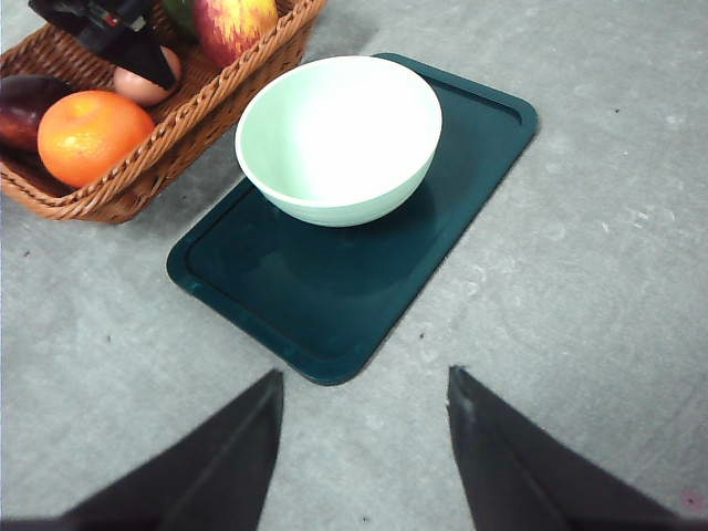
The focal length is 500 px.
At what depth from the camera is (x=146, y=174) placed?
1.160 feet

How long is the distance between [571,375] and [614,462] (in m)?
0.049

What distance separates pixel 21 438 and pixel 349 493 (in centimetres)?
20.2

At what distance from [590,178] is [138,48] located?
1.118ft

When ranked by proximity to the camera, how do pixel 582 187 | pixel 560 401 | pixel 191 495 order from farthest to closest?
pixel 582 187
pixel 560 401
pixel 191 495

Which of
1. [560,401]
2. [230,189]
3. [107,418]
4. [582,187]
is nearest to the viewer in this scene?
[560,401]

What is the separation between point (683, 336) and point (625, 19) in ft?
0.986

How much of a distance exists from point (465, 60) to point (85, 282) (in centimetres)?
35.2

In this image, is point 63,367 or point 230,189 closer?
point 63,367

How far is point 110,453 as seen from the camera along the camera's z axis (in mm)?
292

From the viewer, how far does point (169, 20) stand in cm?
44.9

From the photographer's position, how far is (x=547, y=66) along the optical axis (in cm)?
42.0

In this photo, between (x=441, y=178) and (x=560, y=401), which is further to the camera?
(x=441, y=178)

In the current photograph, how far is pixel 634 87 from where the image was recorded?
39.8cm

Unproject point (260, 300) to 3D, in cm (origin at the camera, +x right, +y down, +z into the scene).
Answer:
(-6.8, 2.4, 32.9)

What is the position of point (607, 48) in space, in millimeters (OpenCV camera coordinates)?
(206, -183, 425)

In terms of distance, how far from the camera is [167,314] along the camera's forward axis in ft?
1.102

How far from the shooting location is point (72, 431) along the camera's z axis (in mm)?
301

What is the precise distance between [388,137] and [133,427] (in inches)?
10.00

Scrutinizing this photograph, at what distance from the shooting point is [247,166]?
31.5 centimetres

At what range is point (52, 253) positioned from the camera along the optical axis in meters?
0.373

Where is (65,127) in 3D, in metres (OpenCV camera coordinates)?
(-0.200, -0.092, 0.338)

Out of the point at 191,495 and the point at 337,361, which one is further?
the point at 337,361
